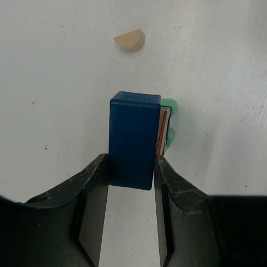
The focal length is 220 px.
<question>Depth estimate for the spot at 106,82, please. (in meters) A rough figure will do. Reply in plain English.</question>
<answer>The image puts the spot at 106,82 at a depth of 0.38 m.</answer>
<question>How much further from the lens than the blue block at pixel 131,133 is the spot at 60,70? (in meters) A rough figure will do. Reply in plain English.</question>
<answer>The front-to-back separation from the blue block at pixel 131,133 back to the spot at 60,70 is 0.27 m.</answer>
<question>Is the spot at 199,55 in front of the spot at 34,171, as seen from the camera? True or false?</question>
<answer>True.</answer>
